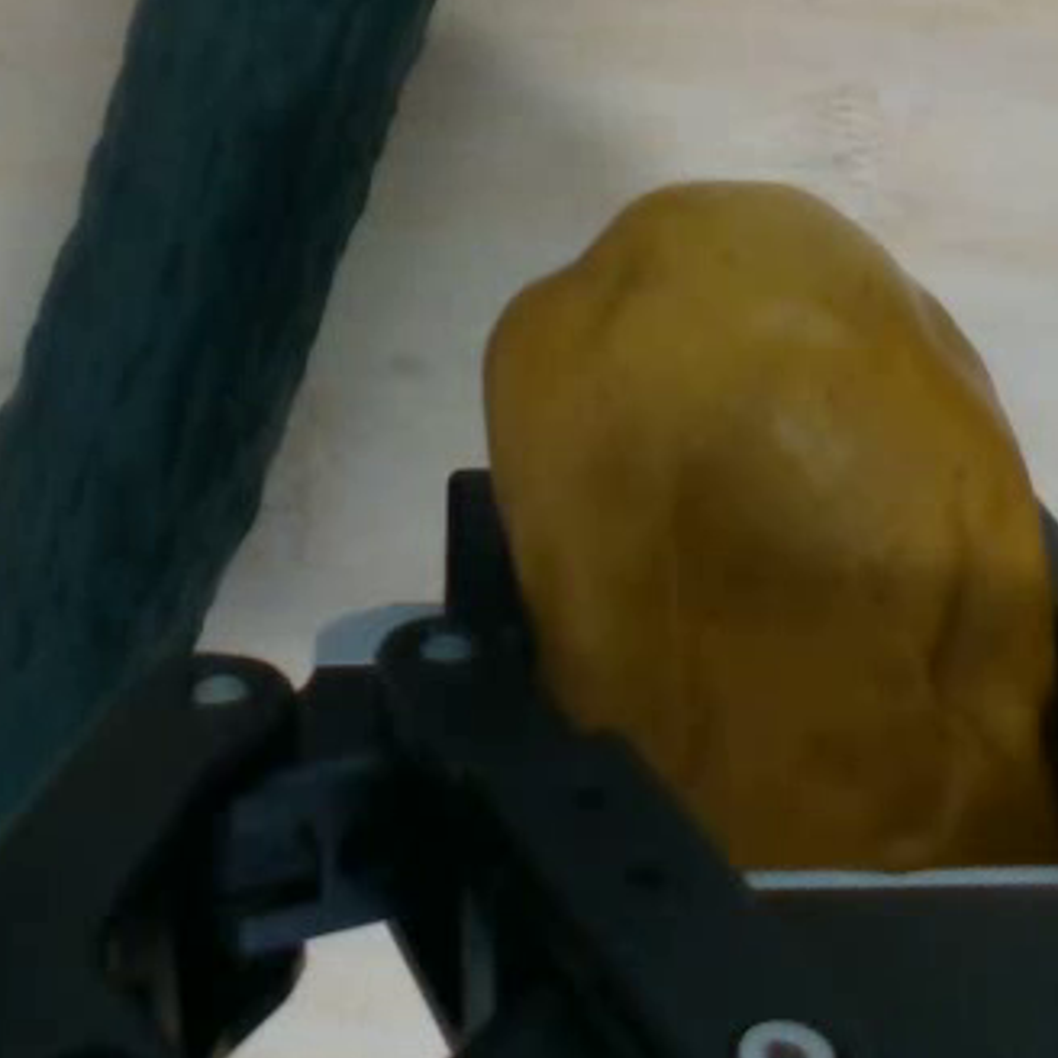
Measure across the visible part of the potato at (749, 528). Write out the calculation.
True size ≈ 4.3 cm
Endpoints: (508, 541), (1039, 514)
Size in the image = √((1039 - 508)² + (541 - 514)²) = 532 px
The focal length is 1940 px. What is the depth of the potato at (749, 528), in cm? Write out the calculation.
Depth = focal length × true size / size in the image = 1940 × 4.3 / 532 = 15.7 cm
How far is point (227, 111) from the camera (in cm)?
24.4
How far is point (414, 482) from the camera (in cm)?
26.5
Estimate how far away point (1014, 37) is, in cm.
25.7
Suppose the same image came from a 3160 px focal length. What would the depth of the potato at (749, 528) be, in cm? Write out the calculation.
Depth = focal length × true size / size in the image = 3160 × 4.3 / 532 = 25.5 cm
